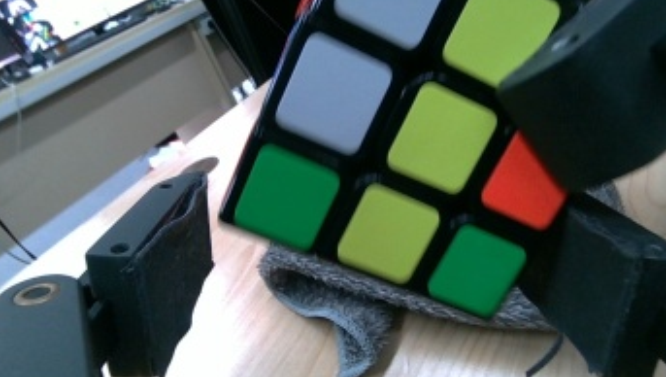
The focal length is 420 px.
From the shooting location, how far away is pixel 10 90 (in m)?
1.234

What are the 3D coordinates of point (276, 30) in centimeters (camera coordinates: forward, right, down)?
(139.4, -18.8, -52.7)

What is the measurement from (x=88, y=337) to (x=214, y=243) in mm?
265

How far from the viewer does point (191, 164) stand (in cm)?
46.6

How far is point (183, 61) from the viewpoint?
1.680m

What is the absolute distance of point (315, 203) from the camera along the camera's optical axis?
98 mm

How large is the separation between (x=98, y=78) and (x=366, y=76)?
162.2cm

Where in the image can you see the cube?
[391, 142]

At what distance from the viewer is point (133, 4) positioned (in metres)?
1.765

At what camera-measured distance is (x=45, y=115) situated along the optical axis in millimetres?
1317

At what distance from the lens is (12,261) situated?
4.401 feet

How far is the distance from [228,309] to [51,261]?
9.50 inches

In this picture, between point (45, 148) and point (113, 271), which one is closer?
point (113, 271)

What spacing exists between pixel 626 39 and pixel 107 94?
5.474 feet

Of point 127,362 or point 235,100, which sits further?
point 235,100

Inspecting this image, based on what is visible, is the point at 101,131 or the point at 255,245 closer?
the point at 255,245

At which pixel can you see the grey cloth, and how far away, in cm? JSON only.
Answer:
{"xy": [333, 300], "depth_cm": 21.0}

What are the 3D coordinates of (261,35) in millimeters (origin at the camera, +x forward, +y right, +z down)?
(1395, -240, -509)

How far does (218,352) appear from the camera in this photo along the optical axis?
0.739ft
